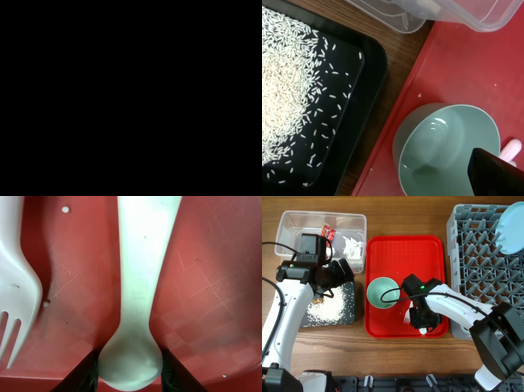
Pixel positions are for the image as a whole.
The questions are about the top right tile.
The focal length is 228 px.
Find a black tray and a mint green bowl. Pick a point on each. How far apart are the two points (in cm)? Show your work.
Black tray: at (370, 58), depth ≈ 23.2 cm
Mint green bowl: at (447, 152), depth ≈ 28.4 cm
Offset in the image plane ≈ 15.1 cm
Depth offset = 28.4 − 23.2 = 5.2 cm
Total distance = √(offset in the image plane² + depth offset²) = √(15.1² + 5.2²) = 16.0 cm
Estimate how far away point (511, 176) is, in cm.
6.9
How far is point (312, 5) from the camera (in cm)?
21.5
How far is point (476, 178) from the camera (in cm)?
8.9
